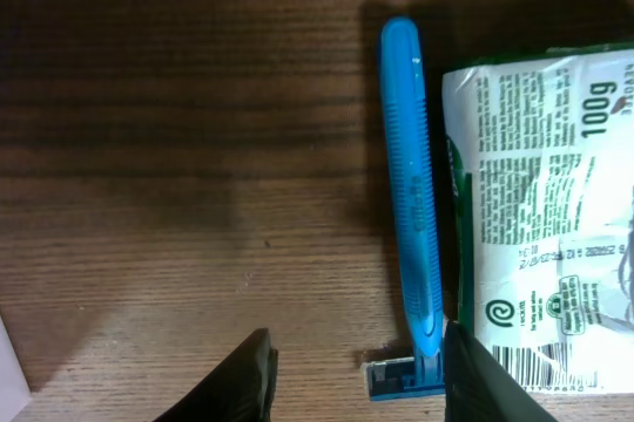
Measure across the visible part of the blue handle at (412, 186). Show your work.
Physical span ~ 1.0 cm
Edges: (392, 189), (432, 185)
Span in pixels = sqrt((432 - 392)**2 + (189 - 185)**2) = 40 px
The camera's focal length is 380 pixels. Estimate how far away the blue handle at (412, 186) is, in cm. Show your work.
Distance = focal length * physical span / span in pixels = 380 * 1.0 / 40 = 9.5 cm
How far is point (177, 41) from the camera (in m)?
0.101
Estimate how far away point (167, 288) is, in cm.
12.5
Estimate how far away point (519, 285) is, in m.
0.090
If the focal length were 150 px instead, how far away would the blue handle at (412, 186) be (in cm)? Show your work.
Distance = focal length * physical span / span in pixels = 150 * 1.0 / 40 = 3.8 cm
